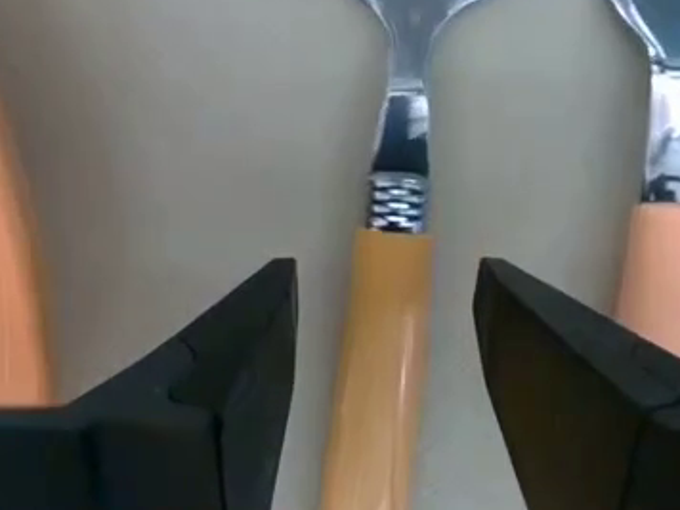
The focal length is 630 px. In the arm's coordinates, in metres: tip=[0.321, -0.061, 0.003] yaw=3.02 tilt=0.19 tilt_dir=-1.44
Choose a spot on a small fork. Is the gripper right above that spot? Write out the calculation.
Small fork: at (659, 83)
Going straight down, the gripper lands at: (378, 275)
Offset right in the picture ~ 0.051 m
Offset up in the picture ~ 0.035 m
Picture right, in the arm's axes = (cos(yaw), sin(yaw)) = (cos(3.02), sin(3.02)) = (-0.993, 0.121)
Picture up, in the arm's axes = (-sin(yaw), cos(yaw)) = (-0.121, -0.993)
Move = offset right * picture right + offset up * picture up = 0.051 * (-0.993, 0.121) + 0.035 * (-0.121, -0.993) = (-0.055, -0.029) m
New position = tip + move = (0.321, -0.061) + (-0.055, -0.029) = (0.266, -0.090) m
Length of the move = sqrt((-0.055)**2 + (-0.029)**2) = 0.062 m
Lined up (within 0.02 m)? 0.062 >= 0.02, so no
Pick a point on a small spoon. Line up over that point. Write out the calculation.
Small spoon: at (402, 121)
Going straight down, the gripper lands at: (378, 275)
Offset right in the picture ~ 0.004 m
Offset up in the picture ~ 0.029 m
Picture right, in the arm's axes = (cos(yaw), sin(yaw)) = (cos(3.02), sin(3.02)) = (-0.993, 0.121)
Picture up, in the arm's axes = (-sin(yaw), cos(yaw)) = (-0.121, -0.993)
Move = offset right * picture right + offset up * picture up = 0.004 * (-0.993, 0.121) + 0.029 * (-0.121, -0.993) = (-0.007, -0.028) m
New position = tip + move = (0.321, -0.061) + (-0.007, -0.028) = (0.314, -0.089) m
Length of the move = sqrt((-0.007)**2 + (-0.028)**2) = 0.029 m
Lined up before the move (within 0.02 m)? 0.029 >= 0.02, so no
